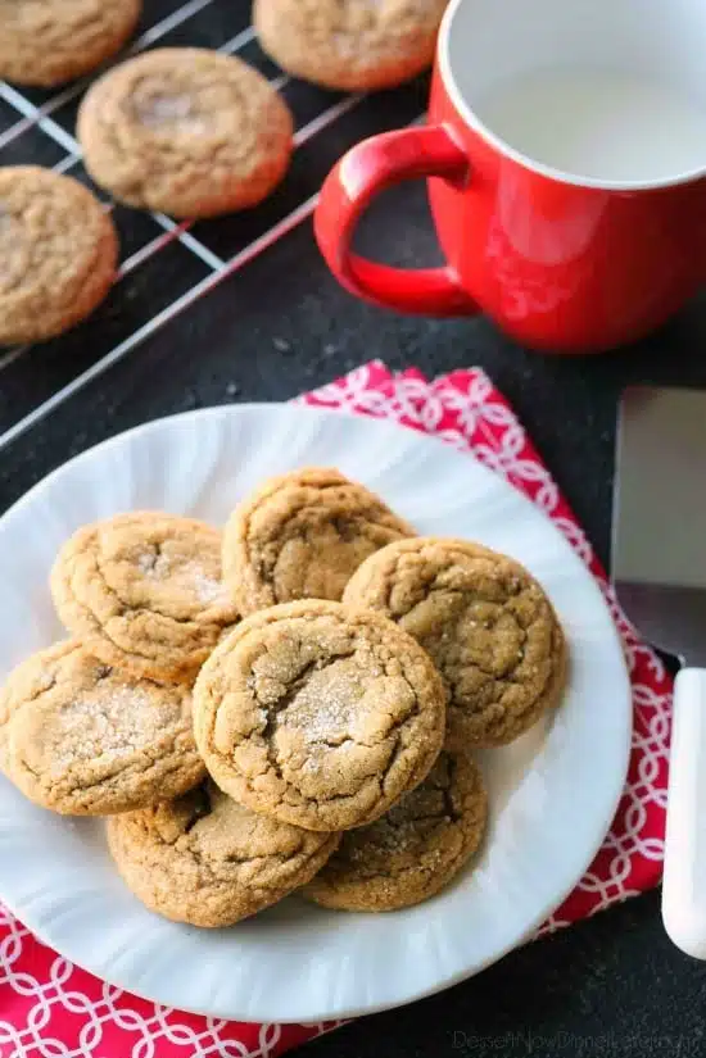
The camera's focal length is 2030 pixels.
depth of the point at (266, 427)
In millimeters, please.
around 718 mm

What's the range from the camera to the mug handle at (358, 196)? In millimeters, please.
around 676 mm

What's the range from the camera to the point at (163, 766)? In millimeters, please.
around 632 mm

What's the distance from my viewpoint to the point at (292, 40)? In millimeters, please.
around 813 mm

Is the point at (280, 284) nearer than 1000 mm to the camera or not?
yes

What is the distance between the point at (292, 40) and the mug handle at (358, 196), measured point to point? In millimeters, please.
around 164 mm

